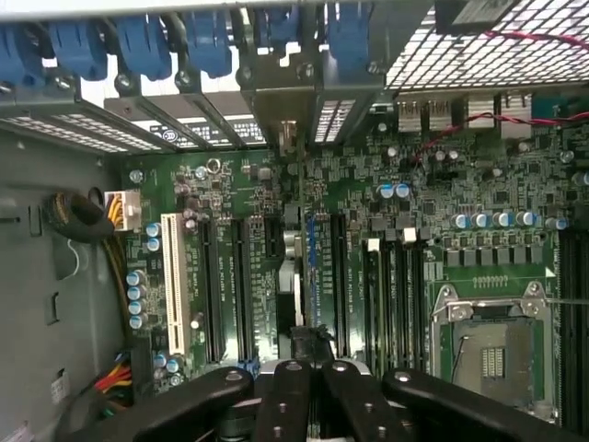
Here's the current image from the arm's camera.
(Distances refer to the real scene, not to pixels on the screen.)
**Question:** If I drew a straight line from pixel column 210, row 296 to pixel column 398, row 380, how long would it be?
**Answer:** ~6.1 inches

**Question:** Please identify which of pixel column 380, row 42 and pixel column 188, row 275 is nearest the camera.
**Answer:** pixel column 380, row 42

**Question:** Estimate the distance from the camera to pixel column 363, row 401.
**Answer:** ~3.4 inches

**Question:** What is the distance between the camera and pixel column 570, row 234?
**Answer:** ~8.8 inches

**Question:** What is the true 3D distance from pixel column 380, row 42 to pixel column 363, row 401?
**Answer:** ~4.2 inches

